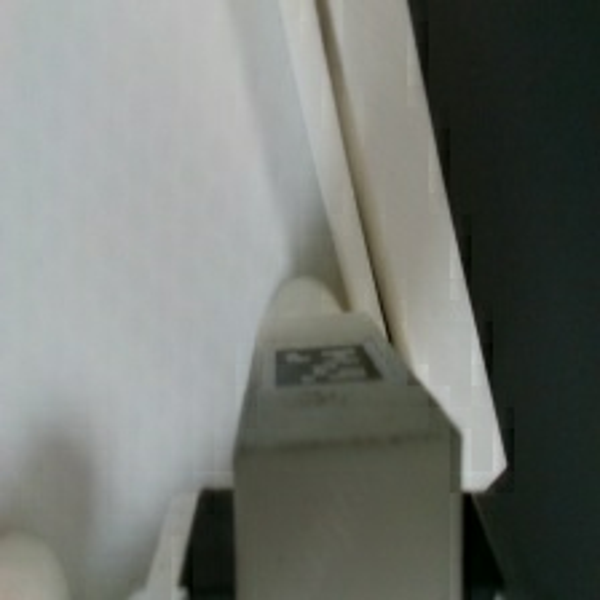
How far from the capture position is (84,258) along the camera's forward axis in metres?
0.139

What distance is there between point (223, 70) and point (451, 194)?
0.084 meters

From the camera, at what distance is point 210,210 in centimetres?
14.2

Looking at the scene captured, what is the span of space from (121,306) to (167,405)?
0.024m

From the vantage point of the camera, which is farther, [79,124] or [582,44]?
[582,44]

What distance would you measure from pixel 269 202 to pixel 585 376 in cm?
13.3

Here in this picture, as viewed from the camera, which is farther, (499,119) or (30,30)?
(499,119)

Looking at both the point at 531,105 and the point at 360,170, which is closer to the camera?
the point at 360,170

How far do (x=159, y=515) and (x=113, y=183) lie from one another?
6.7cm

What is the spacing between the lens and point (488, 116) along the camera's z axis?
0.153m

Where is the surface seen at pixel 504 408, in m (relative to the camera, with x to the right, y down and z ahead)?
(0.079, 0.025, 0.167)

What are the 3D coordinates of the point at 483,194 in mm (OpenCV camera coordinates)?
(66, -21, 156)

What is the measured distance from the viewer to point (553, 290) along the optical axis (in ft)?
0.540

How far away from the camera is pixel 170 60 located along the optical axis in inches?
5.31

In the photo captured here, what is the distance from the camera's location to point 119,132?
13.6 centimetres

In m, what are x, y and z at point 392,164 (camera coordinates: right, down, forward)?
(0.026, -0.021, 0.123)

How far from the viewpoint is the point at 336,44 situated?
11.8cm

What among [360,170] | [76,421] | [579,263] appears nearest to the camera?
[360,170]

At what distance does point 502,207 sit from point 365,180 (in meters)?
0.065

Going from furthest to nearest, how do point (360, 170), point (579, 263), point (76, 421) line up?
point (579, 263), point (76, 421), point (360, 170)

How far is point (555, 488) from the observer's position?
0.573 ft

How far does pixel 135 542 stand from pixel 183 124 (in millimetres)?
85

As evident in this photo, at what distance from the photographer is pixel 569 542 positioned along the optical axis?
179 millimetres
